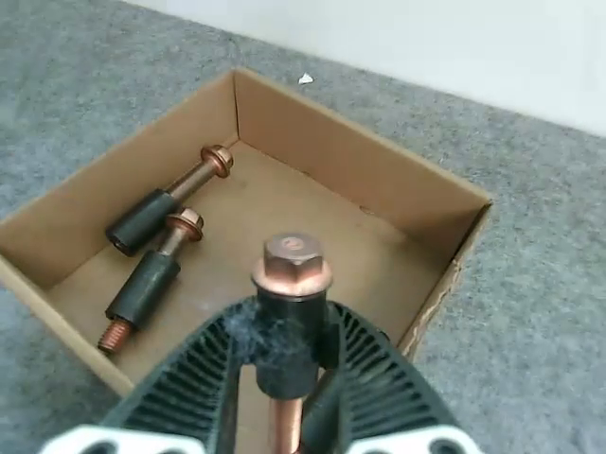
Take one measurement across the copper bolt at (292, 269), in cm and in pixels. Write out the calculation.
Real span ≈ 1.5 cm
Edges: (292, 234), (292, 296)
Apparent span = 296 − 234 = 62 px
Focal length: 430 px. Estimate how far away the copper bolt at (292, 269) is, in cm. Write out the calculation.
Depth = focal length × real span ÷ apparent span = 430 × 1.5 ÷ 62 = 10.4 cm
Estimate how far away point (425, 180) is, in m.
0.20
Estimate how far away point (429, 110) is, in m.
0.30
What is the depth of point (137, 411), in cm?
8.0
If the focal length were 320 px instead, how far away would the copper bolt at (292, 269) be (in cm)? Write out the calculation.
Depth = focal length × real span ÷ apparent span = 320 × 1.5 ÷ 62 = 7.7 cm
